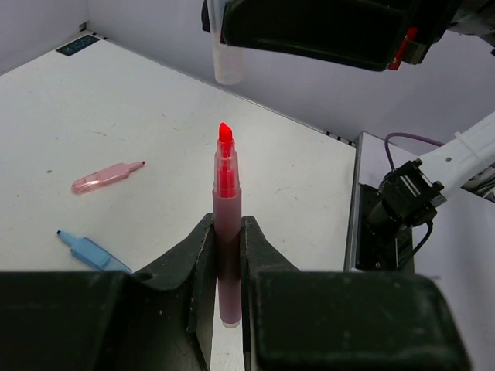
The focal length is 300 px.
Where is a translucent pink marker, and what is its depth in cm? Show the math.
Pixel: (112, 174)
Edge pixels: (72, 190), (144, 162)
Size in the image = √((144 - 72)² + (190 - 162)²) = 77 px
Physical size ≈ 11.6 cm
Depth = focal length · physical size / size in the image = 300 · 11.6 / 77 = 45.2 cm
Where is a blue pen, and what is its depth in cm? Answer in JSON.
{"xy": [90, 253], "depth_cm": 38.6}
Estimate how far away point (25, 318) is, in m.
0.031
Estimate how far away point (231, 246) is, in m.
0.124
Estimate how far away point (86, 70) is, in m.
0.629
